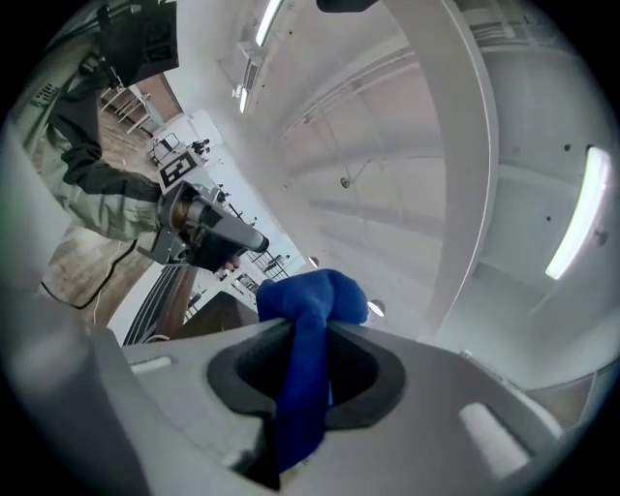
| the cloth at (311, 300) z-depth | 9.9 centimeters. |
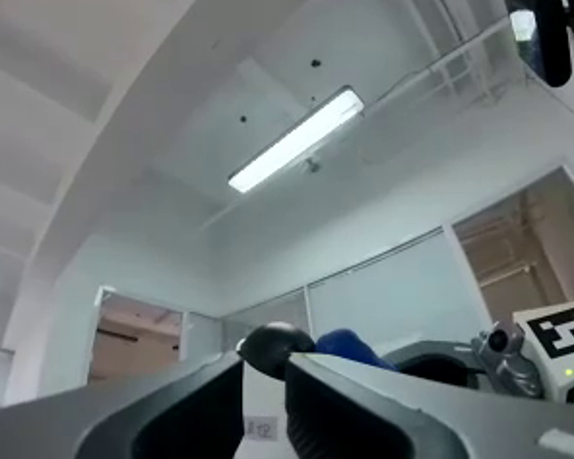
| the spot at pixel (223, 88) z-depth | 236.1 centimeters. |
